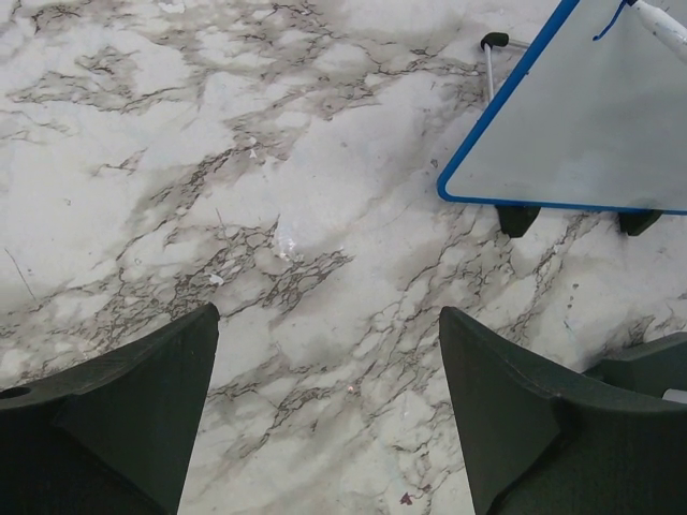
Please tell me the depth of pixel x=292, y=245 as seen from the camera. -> 0.281 meters
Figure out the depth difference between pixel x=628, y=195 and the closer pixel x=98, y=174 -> 0.098 meters
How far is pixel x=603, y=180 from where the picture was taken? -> 0.317 meters
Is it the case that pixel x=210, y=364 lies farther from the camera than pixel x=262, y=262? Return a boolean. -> false
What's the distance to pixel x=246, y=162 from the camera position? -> 0.277 meters
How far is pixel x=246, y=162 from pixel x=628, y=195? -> 0.306 meters
